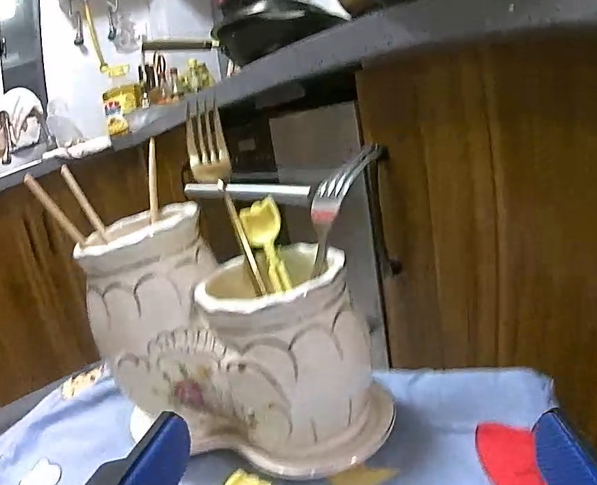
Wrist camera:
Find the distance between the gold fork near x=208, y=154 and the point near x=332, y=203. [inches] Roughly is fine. 4 in.
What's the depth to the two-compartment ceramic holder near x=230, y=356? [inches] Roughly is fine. 8 in.
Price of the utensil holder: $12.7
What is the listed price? The listed price is $12.7.
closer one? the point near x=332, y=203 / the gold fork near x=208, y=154 The point near x=332, y=203.
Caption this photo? Ceramic utensil holder in a kitchen
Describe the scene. A pale ceramic holder with two joined pots stands on a blue patterned cloth in a kitchen, holding forks, thin sticks and a yellow utensil. Behind it are wooden cabinets and a dark countertop with bottles, packages and cookware. Two blue gripper tips show at the bottom edge.
